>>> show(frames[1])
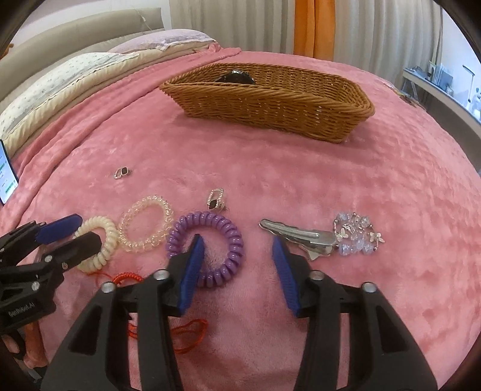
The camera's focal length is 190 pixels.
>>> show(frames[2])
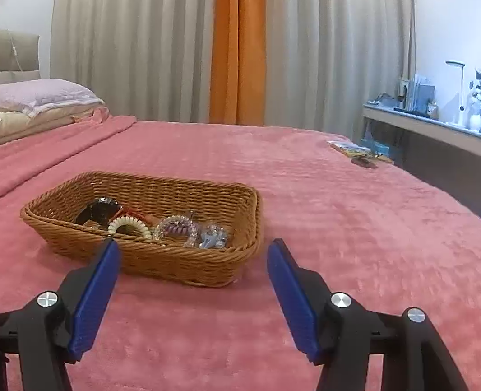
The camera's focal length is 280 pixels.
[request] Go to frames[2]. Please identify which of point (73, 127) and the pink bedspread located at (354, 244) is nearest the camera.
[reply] The pink bedspread located at (354, 244).
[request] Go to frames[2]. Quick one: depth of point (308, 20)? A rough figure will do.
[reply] 1838 mm.
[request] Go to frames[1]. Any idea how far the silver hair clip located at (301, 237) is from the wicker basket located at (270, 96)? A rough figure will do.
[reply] 140 mm.
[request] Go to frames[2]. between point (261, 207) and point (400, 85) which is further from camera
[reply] Point (400, 85).
